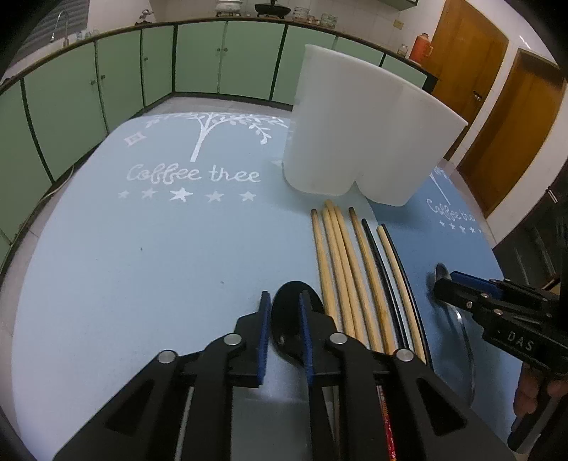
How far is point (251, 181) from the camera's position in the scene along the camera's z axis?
0.607 ft

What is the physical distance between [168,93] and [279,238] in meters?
2.098

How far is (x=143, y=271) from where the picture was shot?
119mm

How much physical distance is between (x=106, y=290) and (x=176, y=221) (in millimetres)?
73

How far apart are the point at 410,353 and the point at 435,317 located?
0.116 m

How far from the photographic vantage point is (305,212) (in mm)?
176

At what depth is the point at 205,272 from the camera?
12.9cm

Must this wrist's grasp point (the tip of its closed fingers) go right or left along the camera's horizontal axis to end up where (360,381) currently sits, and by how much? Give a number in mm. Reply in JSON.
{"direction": "right", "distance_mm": 23}

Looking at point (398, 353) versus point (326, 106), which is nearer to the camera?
point (398, 353)

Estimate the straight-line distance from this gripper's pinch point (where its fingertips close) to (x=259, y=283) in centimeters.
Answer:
1.7

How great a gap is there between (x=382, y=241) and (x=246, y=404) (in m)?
0.161

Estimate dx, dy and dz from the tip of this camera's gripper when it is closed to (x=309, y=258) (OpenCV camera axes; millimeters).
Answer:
(18, -23, 21)

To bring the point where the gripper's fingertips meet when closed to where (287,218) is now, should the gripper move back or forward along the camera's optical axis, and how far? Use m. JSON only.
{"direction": "forward", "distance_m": 0.038}

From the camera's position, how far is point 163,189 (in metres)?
0.160

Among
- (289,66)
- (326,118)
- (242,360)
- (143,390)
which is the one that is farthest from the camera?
(289,66)

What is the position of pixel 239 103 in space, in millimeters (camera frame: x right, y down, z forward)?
(-375, -1146, 1521)

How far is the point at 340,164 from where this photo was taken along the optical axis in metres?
0.164

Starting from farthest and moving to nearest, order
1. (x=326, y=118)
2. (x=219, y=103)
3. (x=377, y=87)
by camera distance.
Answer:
(x=219, y=103) > (x=326, y=118) > (x=377, y=87)

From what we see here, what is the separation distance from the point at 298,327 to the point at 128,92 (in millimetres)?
1724

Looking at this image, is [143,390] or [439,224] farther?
[439,224]

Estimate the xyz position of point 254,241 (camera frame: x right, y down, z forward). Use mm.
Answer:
(-20, 0, 150)

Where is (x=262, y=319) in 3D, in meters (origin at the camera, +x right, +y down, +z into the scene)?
(-0.009, 0.034, 0.091)

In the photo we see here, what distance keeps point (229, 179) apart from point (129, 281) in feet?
0.384

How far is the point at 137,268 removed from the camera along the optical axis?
11.9 centimetres

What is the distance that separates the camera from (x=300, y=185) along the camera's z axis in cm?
18.7

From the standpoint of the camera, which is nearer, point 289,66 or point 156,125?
point 156,125

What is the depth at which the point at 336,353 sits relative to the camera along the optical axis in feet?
0.229
